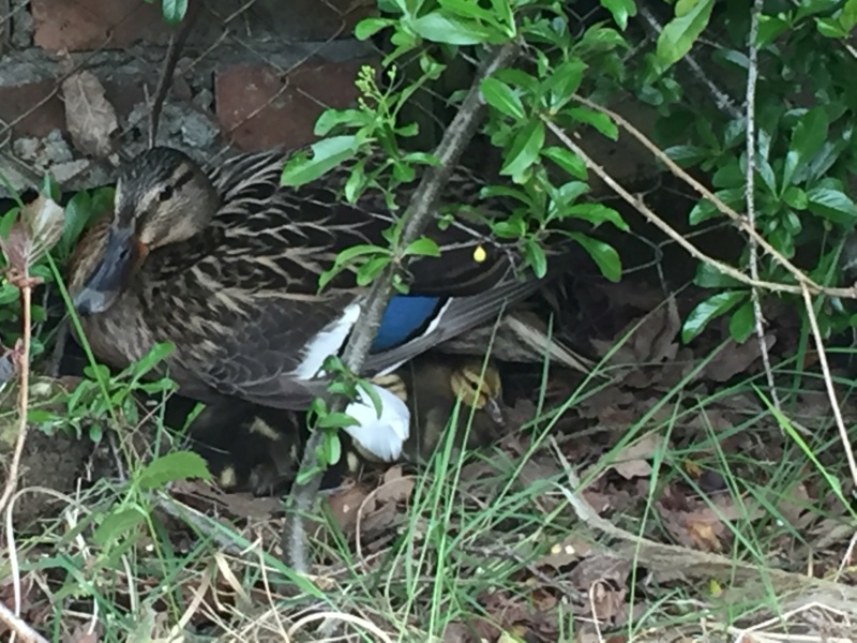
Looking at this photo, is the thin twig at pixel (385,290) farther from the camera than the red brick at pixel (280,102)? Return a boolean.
false
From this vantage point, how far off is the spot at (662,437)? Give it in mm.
1219 mm
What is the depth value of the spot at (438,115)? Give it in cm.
130.9 cm
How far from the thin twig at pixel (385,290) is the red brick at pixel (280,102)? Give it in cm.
31.7 cm
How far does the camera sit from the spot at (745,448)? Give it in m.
1.225 m
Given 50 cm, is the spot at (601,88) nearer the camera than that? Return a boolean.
false
